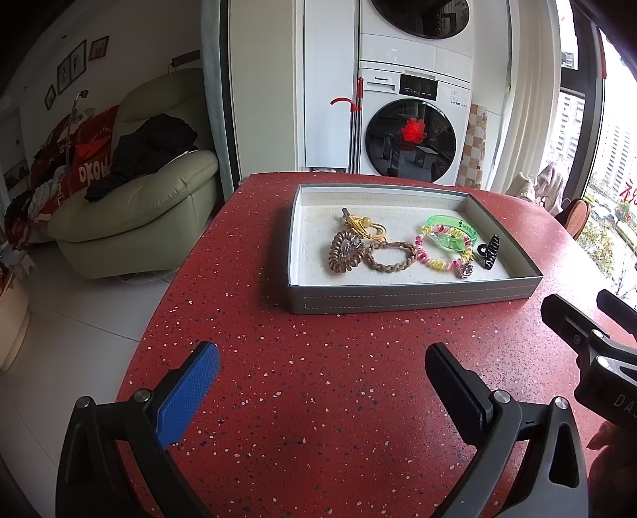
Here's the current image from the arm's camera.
1. Estimate the camera's range to the pale green sofa at (131, 214). Answer in a sentence.
The camera depth at the pale green sofa at (131, 214) is 69.7 cm.
2. Which of these is closer to the viewer: pixel (268, 454) or pixel (512, 339)? Answer in a sentence.
Between pixel (512, 339) and pixel (268, 454), the nearer to the camera turns out to be pixel (268, 454).
3. How far apart, point to point, are pixel (268, 454) and pixel (317, 154)? Tell me briefly.
The distance from pixel (268, 454) to pixel (317, 154) is 131.5 cm.
4. Pixel (278, 68) is how far from the camera? Tell me briefly.
Pixel (278, 68) has a depth from the camera of 66.9 cm.
5. Determine the additional camera distance of pixel (232, 160) over pixel (198, 258). Answer in a sentence.
Seen from the camera, pixel (232, 160) lies further off than pixel (198, 258) by about 67.0 cm.
6. Does pixel (244, 462) lie farther from the camera than pixel (317, 154)? Answer yes or no.
no
